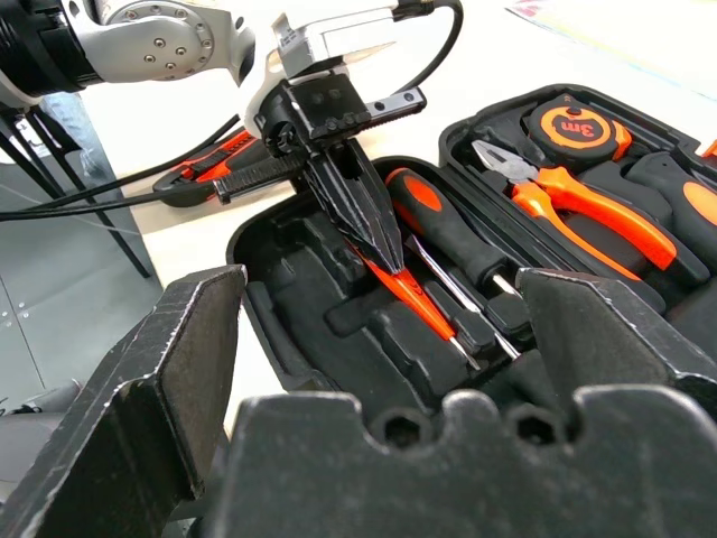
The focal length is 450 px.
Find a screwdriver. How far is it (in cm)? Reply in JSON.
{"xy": [429, 213], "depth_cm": 24.8}
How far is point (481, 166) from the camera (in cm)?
28.5
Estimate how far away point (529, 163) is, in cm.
28.0
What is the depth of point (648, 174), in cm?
26.3
